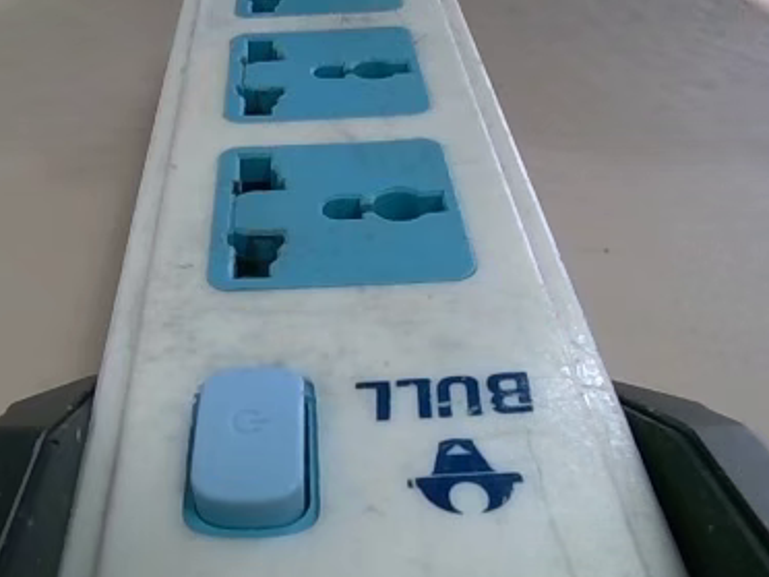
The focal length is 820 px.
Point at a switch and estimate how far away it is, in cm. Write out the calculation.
Position in the image: (251, 451)
Endpoints: (193, 448), (309, 448)
Apparent size = 309 − 193 = 116 px
Physical size ≈ 1.1 cm
Distance from the camera = focal length × physical size ÷ apparent size = 820 × 1.1 ÷ 116 = 7.8 cm
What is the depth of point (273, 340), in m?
0.09
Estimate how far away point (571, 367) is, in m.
0.09
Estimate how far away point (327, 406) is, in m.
0.09
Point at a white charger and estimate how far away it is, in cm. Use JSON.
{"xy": [371, 534], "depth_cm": 7.4}
